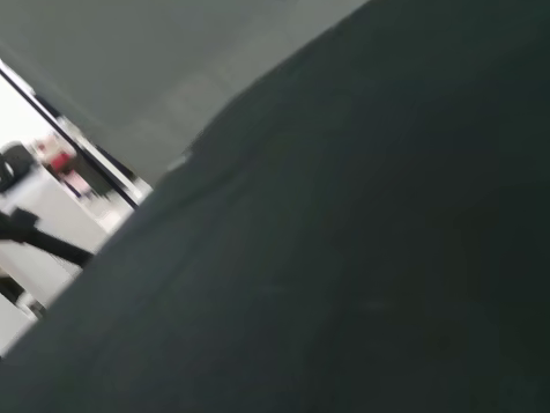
- What's the distance to the surface at x=191, y=323 from the camera position? Round it.
- 38 cm.
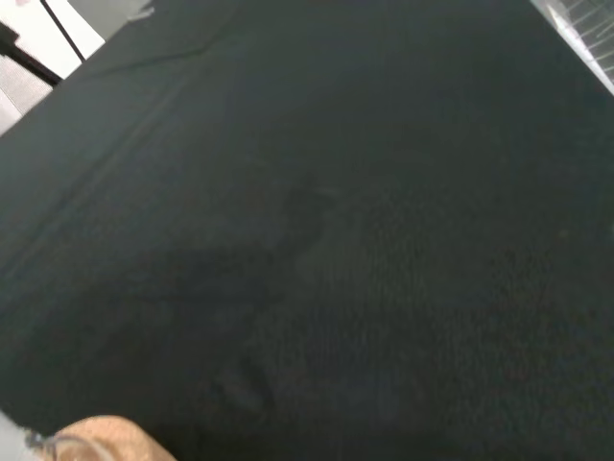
- What's the distance to the surface at x=426, y=221 from the camera position? Round it.
- 32 cm.
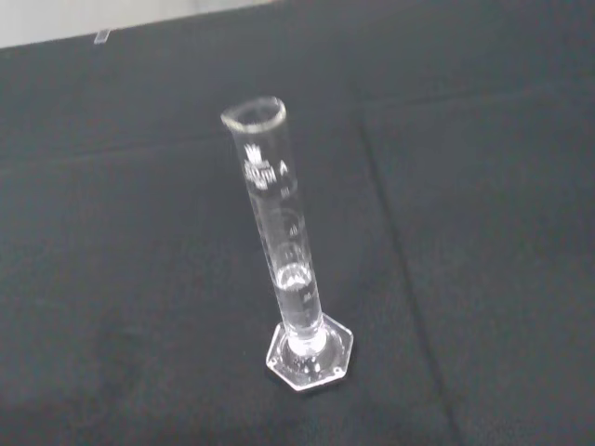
- What's the distance to the surface at x=215, y=283 from the camera position? Round it.
- 46 cm.
